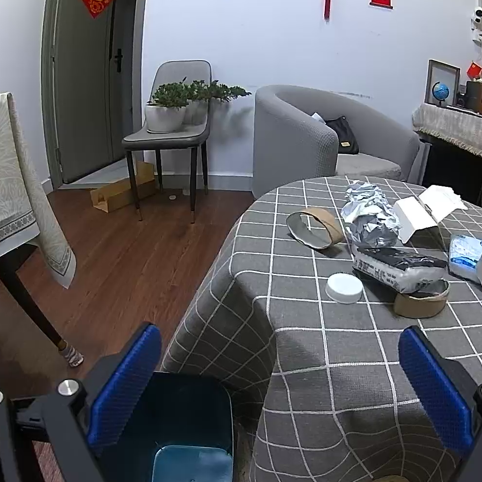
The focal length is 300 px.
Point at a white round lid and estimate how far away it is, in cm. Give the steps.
Position in the image: (344, 288)
Edges: (326, 284), (362, 293)
Span in pixels = √((362 − 326)² + (293 − 284)²) = 37 px
True span ≈ 3.1 cm
Depth = focal length × true span ÷ span in pixels = 300 × 3.1 ÷ 37 = 25.1 cm
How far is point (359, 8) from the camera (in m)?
1.30
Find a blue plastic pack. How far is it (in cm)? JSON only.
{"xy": [465, 256], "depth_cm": 27.7}
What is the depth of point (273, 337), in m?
0.21
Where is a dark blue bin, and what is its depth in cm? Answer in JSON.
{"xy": [178, 445], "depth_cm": 52.2}
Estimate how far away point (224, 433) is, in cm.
49.8
